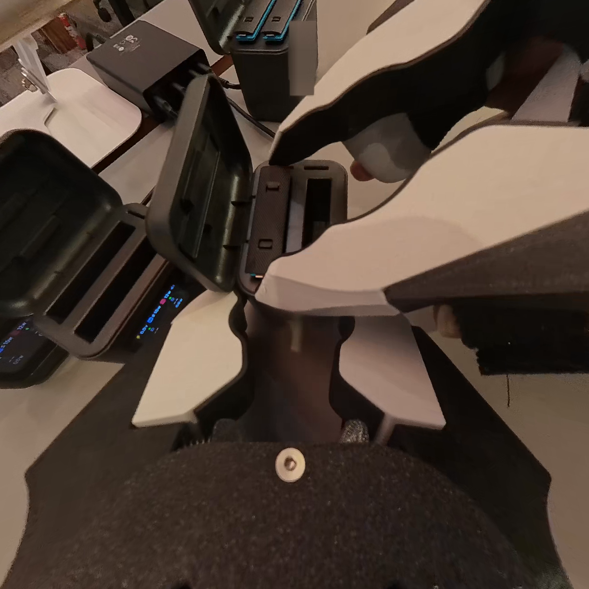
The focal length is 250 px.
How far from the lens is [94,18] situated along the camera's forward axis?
176.0 cm

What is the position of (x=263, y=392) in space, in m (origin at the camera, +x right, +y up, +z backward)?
(-0.018, -0.055, -0.138)

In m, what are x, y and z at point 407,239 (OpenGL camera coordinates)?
(0.025, 0.012, -0.055)

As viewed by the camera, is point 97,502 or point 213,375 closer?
point 97,502

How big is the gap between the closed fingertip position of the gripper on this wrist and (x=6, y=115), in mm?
349

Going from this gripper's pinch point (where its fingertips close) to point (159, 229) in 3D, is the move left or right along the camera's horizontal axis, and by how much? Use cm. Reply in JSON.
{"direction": "left", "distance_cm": 3.8}

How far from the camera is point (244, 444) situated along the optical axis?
0.052m

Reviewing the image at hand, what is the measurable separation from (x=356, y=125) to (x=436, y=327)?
11.0cm

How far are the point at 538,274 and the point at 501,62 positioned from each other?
7.6 centimetres

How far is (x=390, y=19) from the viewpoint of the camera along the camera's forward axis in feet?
0.259

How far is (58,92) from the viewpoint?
0.259m

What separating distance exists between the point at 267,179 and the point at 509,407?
0.162 metres

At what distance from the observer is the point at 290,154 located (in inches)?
4.39

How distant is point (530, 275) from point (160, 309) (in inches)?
5.39

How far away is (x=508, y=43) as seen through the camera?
68 millimetres

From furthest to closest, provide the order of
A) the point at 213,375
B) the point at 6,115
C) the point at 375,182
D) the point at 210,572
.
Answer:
1. the point at 6,115
2. the point at 375,182
3. the point at 213,375
4. the point at 210,572

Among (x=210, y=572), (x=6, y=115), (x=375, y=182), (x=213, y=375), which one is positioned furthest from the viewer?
(x=6, y=115)

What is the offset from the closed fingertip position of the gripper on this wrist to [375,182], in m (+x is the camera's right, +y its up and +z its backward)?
(0.059, 0.071, -0.035)

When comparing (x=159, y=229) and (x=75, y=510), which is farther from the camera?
(x=159, y=229)

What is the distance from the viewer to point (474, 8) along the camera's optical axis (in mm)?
61

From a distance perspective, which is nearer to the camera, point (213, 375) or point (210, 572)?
point (210, 572)

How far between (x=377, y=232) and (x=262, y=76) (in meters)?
0.190

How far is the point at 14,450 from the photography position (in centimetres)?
14.3

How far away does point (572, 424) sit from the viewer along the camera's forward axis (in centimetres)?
11.7

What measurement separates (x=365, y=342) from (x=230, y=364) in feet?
0.147

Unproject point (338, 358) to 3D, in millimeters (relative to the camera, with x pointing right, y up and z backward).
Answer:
(14, -20, -78)

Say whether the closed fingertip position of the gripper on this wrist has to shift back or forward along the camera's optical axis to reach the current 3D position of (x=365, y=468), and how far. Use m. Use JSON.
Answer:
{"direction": "back", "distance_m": 0.095}
